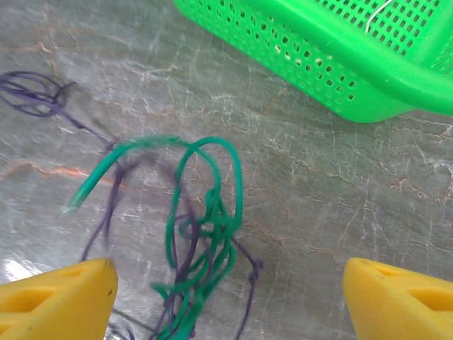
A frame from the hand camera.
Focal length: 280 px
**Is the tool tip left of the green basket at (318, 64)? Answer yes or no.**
Yes

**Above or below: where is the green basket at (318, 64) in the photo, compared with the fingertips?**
Above

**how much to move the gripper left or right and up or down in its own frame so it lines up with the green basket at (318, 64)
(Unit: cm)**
4.9 centimetres right and 5.8 centimetres up

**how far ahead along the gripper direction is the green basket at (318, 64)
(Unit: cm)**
9.2 centimetres

